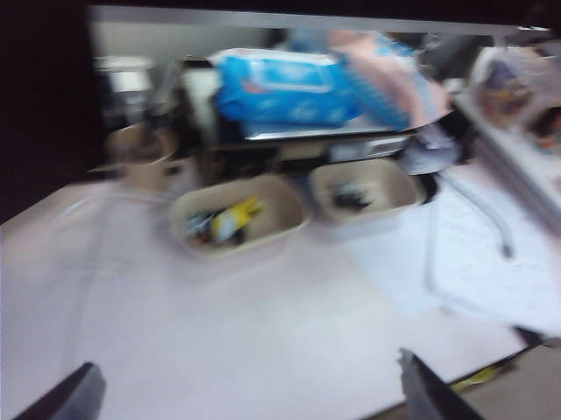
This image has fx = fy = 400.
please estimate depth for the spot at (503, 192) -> Roughly 31.0 inches.
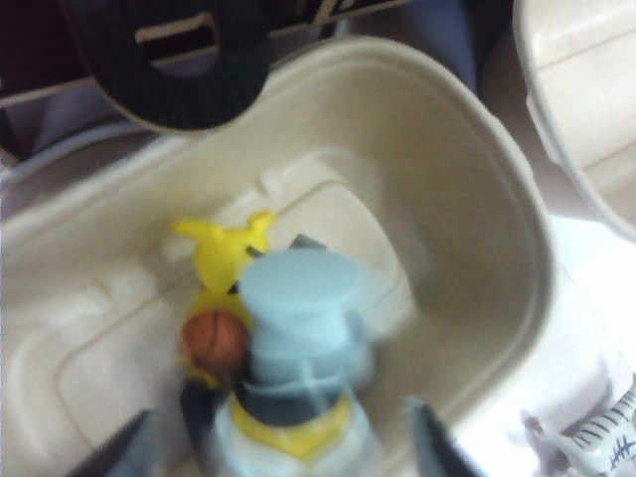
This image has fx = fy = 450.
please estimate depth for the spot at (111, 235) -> Roughly 4.9 inches.
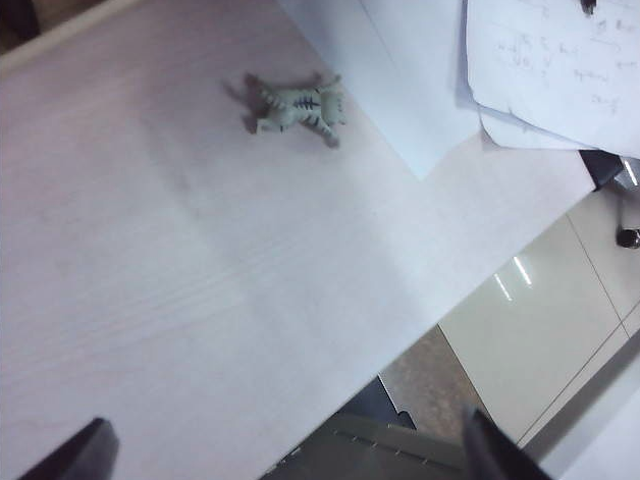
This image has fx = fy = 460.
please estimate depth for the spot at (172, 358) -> Roughly 9.2 inches.
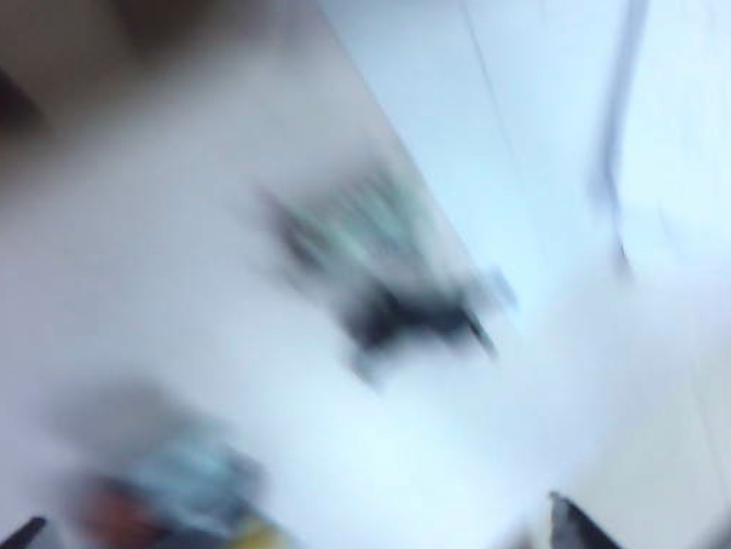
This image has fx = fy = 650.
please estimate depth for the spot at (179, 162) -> Roughly 7.9 inches.
